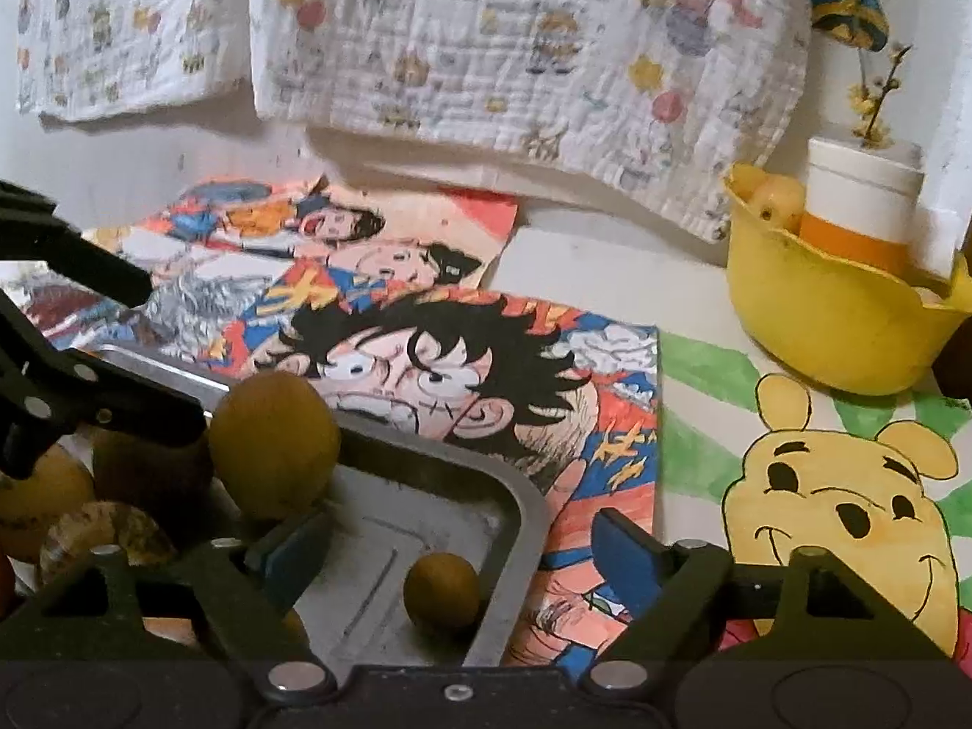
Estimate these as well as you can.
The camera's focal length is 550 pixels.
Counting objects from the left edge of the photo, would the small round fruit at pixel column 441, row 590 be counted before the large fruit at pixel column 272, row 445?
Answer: no
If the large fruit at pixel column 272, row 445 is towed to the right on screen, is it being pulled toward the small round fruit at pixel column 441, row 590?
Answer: yes
